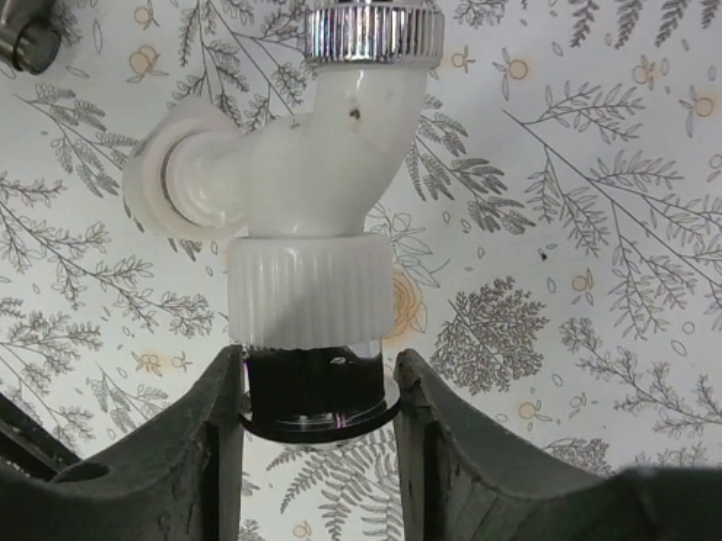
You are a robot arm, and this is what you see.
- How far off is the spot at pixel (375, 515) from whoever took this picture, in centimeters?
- 31.5 cm
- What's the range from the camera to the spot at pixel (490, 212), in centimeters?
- 28.0 cm
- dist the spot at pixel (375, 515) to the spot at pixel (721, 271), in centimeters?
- 22.0 cm
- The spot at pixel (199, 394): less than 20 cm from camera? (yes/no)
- Yes
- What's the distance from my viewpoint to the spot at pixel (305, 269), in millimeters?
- 114 mm
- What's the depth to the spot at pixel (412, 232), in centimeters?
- 28.2 cm
